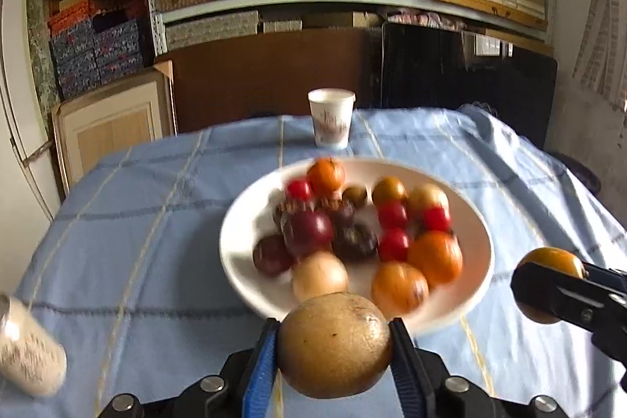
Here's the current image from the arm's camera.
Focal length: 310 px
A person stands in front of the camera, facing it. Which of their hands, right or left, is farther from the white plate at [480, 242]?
right
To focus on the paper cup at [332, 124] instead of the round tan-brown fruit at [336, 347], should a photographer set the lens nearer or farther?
farther
